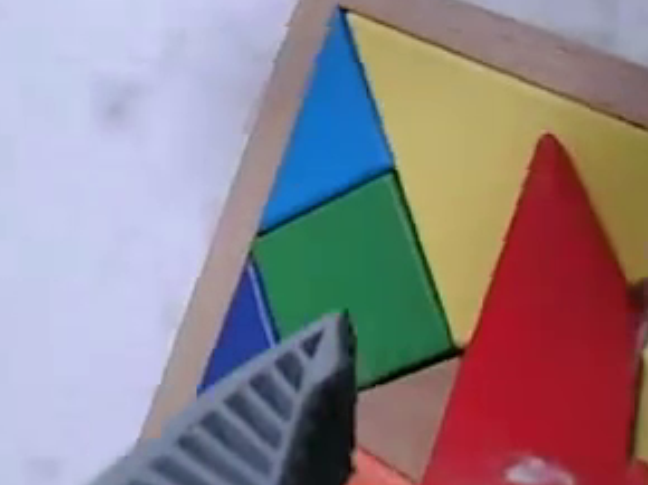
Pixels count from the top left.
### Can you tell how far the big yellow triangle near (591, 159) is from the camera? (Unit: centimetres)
17.5 cm.

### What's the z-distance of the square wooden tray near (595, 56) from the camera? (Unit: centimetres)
17.5 cm.

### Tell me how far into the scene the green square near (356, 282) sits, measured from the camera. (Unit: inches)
7.7 in.

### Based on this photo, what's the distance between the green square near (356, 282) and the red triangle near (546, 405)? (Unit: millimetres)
44 mm.

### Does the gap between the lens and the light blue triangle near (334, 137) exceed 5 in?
Yes.

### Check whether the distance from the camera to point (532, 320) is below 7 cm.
No.

